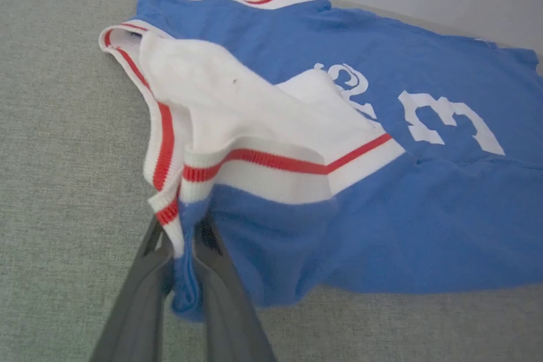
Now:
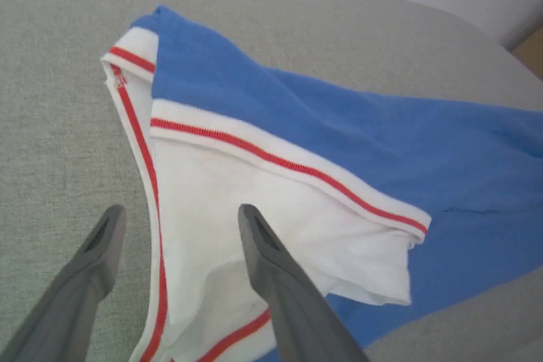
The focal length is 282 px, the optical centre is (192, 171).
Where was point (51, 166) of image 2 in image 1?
[92, 274]
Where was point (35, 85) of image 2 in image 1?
[91, 163]
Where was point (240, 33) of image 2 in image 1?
hidden
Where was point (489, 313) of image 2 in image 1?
out of view
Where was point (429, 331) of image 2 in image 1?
out of view
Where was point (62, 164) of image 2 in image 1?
[104, 272]
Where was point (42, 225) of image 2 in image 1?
[71, 348]
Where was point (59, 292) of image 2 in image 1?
on the gripper
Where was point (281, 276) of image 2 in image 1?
on the gripper
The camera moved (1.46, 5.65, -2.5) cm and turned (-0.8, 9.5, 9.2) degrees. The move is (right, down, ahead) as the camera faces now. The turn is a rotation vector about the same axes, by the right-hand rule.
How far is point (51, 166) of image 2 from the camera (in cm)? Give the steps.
Same point in image 1: (92, 274)
Lens distortion: small
Corrected for the turn = (92, 274) rotated by (0.8, -9.5, -9.2) degrees = (56, 296)
Disparity in y = 296 - 166 = 130 px
Pixels from centre = 296 - 171 = 125 px
Depth = (focal length * move down - pixels from centre * move ahead) / disparity = (282 * 5.65 - 125 * (-2.5)) / 130 = (1593.3 - (-312.5)) / 130 = 1905.8 / 130 = 14.7 cm
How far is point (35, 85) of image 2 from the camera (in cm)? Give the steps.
Same point in image 1: (91, 163)
Lens distortion: small
Corrected for the turn = (91, 163) rotated by (0.8, -9.5, -9.2) degrees = (34, 180)
Disparity in y = 180 - 85 = 95 px
Pixels from centre = 180 - 171 = 9 px
Depth = (focal length * move down - pixels from centre * move ahead) / disparity = (282 * 5.65 - 9 * (-2.5)) / 95 = (1593.3 - (-22.5)) / 95 = 1615.8 / 95 = 17.0 cm
